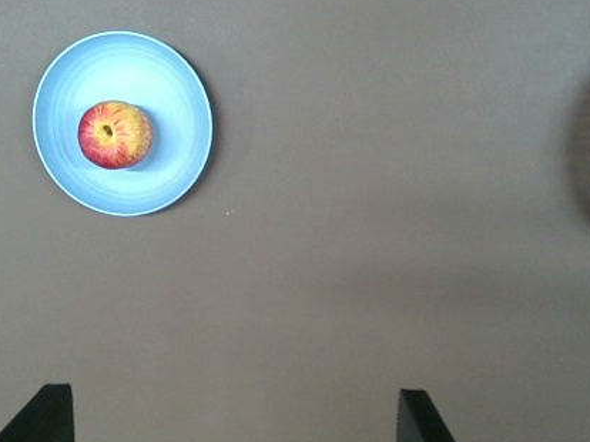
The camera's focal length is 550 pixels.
A gripper closing on the apple needs an opening of about 2.9 inches.
The estimated distance from the blue plate @ (116, 64) to the apple @ (116, 129) is 3.5 inches.
The physical width of the blue plate comes out to 7.8 inches.
